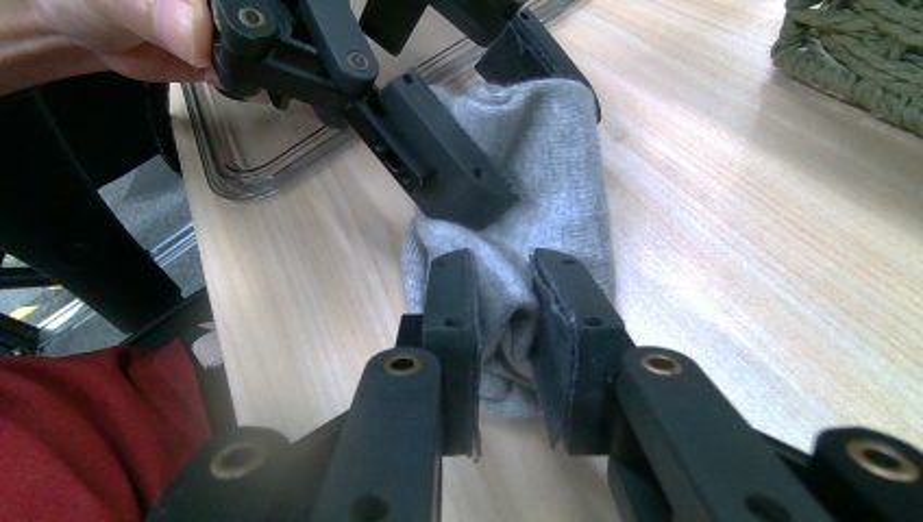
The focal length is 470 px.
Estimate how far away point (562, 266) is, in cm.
8.5
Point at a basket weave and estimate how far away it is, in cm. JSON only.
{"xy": [847, 48], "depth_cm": 12.7}
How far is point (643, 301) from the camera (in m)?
0.123
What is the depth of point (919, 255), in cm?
10.9
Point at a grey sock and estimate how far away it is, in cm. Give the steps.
Location: (527, 120)
Edge pixels: (494, 89), (519, 414)
Size in pixels = sqrt((519 - 494)^2 + (414 - 89)^2) = 326 px
Physical size: about 7.0 cm
Depth = focal length * physical size / size in pixels = 470 * 7.0 / 326 = 10.1 cm
